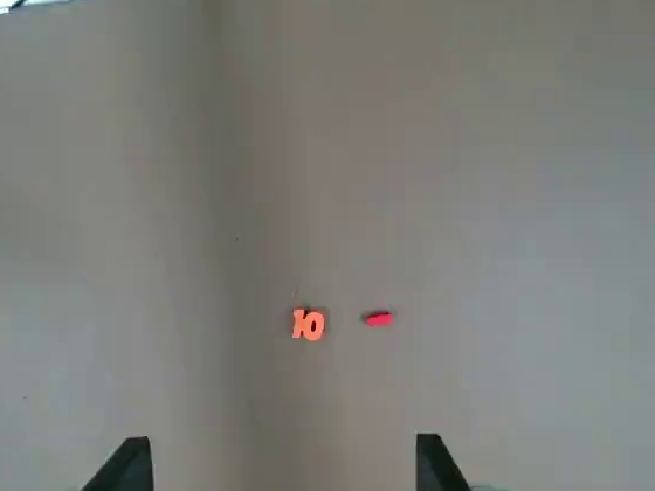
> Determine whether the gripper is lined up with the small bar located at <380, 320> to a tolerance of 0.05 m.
No.
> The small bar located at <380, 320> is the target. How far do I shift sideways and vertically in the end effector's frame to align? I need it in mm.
93 mm to the right, 47 mm down.
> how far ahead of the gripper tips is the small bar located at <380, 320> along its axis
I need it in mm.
419 mm.
